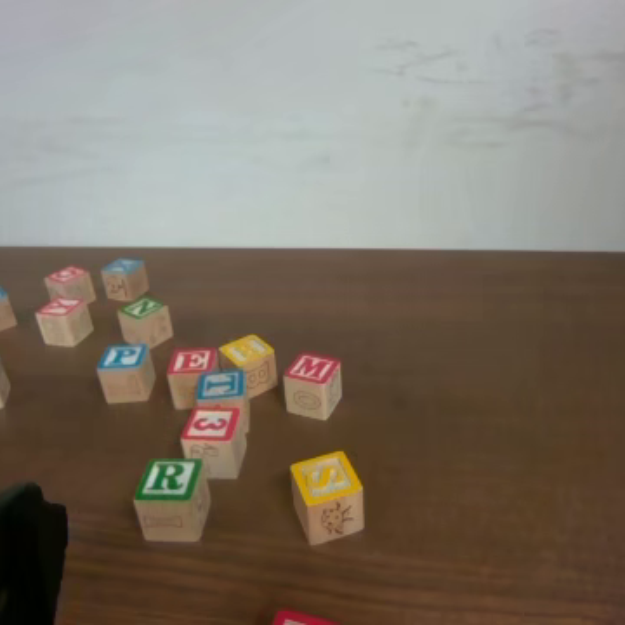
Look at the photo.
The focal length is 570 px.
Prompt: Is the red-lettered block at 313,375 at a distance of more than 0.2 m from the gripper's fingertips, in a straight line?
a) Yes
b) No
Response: a) Yes

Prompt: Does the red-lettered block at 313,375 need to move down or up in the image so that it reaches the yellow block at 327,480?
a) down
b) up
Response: a) down

